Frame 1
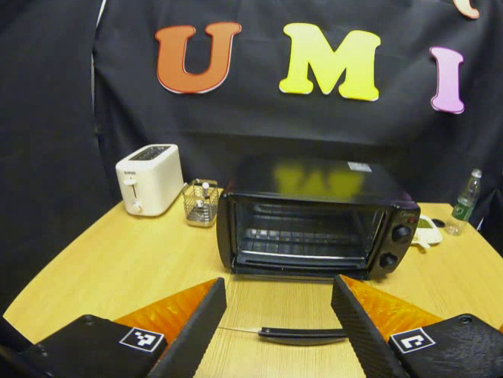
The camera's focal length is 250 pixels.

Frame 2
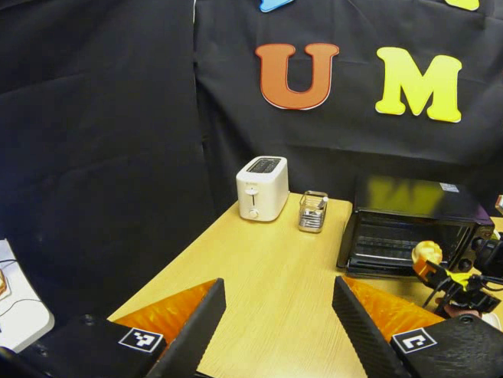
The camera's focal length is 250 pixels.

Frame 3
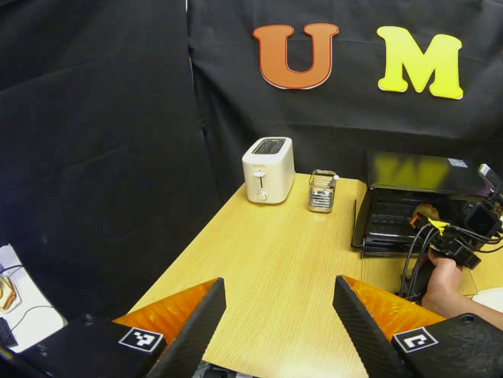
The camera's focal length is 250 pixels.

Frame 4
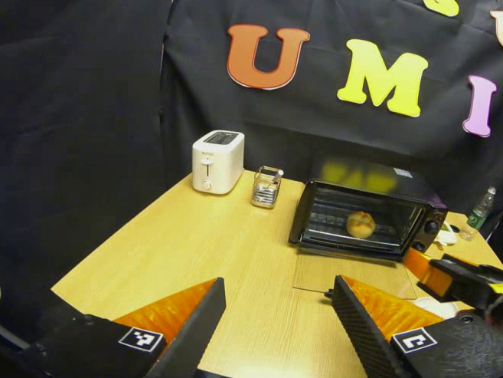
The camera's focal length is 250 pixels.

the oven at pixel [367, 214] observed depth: 0.489 m
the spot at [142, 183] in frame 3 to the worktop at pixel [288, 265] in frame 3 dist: 0.516 m
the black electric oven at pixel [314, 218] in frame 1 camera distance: 0.479 m
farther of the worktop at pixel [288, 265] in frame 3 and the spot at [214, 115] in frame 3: the spot at [214, 115] in frame 3
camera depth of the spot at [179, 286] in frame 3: 0.428 m
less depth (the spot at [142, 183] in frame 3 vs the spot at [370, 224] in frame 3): the spot at [370, 224] in frame 3
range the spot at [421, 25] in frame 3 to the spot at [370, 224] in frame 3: 0.774 m
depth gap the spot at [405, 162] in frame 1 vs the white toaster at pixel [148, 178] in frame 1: 0.177 m
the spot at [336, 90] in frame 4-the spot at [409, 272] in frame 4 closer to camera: the spot at [409, 272] in frame 4
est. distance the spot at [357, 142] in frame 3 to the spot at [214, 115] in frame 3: 0.538 m
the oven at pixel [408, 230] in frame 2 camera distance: 0.492 m
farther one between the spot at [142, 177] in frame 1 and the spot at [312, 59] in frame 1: the spot at [312, 59] in frame 1
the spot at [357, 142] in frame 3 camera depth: 0.771 m
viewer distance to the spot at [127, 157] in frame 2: 0.665 m
